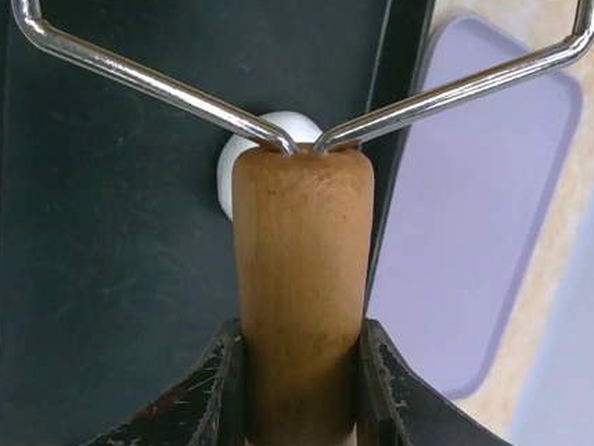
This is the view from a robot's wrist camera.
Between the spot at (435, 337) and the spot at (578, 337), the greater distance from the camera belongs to the spot at (578, 337).
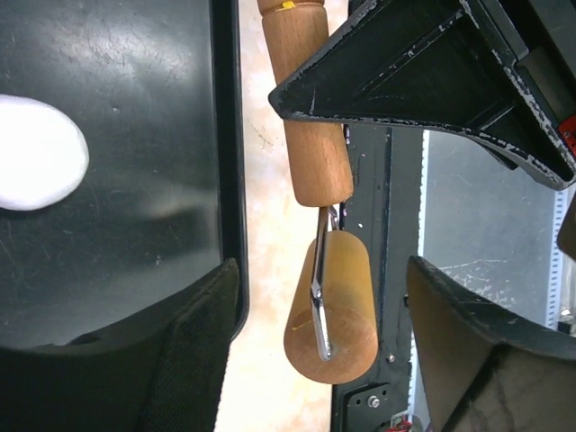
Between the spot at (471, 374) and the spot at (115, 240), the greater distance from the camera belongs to the spot at (115, 240).
